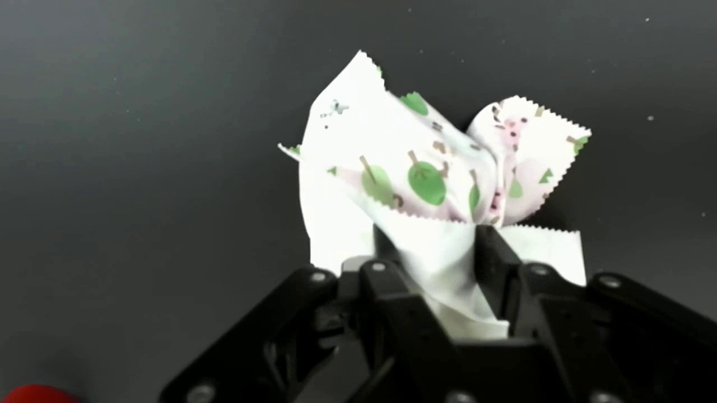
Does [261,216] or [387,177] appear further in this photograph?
[261,216]

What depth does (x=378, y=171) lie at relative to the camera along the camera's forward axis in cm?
15.4

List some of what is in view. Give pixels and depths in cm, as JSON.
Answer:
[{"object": "cloth", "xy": [425, 184], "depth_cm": 15.2}]

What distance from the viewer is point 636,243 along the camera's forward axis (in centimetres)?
21.2

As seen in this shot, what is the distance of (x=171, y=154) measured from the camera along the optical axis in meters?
0.199

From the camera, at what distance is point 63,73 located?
0.186 metres

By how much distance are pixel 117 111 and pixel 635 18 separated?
0.233 metres

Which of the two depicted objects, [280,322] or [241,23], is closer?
[280,322]

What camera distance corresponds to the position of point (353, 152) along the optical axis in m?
0.159

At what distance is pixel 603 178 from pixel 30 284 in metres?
0.306

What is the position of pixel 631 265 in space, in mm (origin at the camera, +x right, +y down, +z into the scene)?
(142, 33, 216)

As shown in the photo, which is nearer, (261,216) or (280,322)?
(280,322)

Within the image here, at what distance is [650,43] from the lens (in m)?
0.178

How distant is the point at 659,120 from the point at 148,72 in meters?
0.234

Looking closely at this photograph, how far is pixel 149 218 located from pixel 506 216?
0.178 meters

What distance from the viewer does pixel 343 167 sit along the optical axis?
158mm

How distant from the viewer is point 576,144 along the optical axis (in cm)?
19.3

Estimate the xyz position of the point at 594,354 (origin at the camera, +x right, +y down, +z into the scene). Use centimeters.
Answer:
(4.7, 3.1, 8.3)
